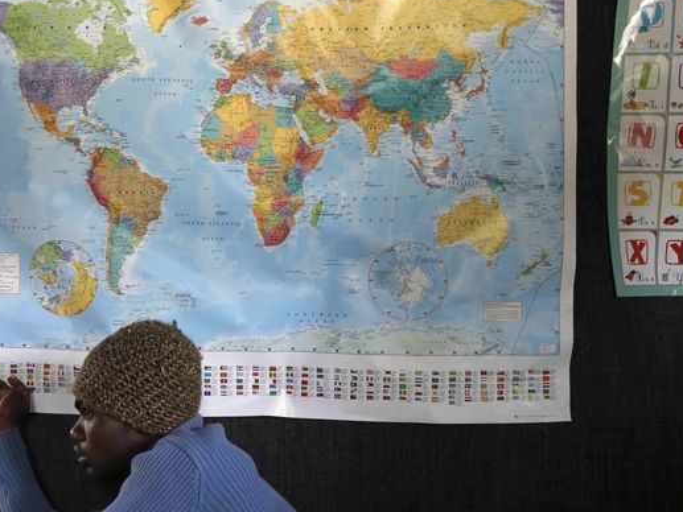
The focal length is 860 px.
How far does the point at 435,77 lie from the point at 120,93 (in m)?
0.77

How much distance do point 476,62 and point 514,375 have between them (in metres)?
0.76

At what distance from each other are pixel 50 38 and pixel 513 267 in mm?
1265

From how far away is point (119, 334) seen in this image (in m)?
1.77

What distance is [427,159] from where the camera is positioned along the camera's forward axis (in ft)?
6.89

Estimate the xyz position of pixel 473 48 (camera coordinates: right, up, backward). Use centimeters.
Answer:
(31, 49, -210)

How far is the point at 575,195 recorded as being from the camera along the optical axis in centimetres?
211

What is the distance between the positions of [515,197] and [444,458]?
0.66 meters

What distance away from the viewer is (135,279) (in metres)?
2.10

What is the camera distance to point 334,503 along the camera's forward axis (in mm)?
2105

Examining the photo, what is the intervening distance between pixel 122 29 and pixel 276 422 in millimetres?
1044

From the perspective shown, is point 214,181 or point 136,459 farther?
point 214,181

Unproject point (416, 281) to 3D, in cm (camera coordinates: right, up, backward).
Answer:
(18, -6, -210)

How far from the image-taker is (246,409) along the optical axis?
2.09 m

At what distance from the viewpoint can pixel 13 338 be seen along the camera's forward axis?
210 centimetres

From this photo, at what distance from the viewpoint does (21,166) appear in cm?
211

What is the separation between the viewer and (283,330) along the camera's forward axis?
209 cm

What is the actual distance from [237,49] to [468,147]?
0.61 metres

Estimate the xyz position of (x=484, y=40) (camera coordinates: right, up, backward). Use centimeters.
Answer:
(34, 51, -210)

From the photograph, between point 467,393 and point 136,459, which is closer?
point 136,459
